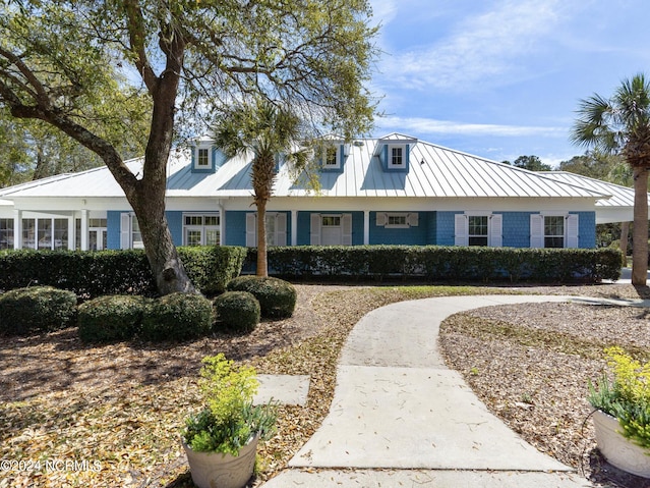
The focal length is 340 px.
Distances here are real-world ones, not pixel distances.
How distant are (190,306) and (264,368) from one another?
6.31ft

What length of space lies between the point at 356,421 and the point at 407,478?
827 millimetres

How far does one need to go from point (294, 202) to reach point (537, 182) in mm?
11323

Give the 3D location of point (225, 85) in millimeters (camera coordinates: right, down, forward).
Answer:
(-2245, -3573, 7625)

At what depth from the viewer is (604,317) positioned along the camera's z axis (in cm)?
776

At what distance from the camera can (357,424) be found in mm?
3233

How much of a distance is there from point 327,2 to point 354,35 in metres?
0.87

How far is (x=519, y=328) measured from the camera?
676cm

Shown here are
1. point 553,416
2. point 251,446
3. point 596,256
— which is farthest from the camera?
point 596,256

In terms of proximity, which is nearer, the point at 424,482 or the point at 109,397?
the point at 424,482

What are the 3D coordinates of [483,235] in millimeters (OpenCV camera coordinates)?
(7213, -370, 15418)

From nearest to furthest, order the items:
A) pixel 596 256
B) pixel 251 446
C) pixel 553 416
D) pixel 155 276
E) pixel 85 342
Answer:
pixel 251 446 → pixel 553 416 → pixel 85 342 → pixel 155 276 → pixel 596 256

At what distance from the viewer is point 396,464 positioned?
266 cm

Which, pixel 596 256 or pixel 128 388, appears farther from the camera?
pixel 596 256

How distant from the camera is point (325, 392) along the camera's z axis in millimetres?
3943

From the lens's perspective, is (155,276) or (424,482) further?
(155,276)

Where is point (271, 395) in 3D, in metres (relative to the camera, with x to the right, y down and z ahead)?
(-0.61, 1.70, 3.81)

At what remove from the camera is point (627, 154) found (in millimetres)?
12150

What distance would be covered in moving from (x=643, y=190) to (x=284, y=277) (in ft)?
44.4

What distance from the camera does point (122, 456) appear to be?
107 inches

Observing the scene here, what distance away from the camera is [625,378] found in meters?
2.70

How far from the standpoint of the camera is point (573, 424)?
3250mm

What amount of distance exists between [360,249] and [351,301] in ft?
14.7
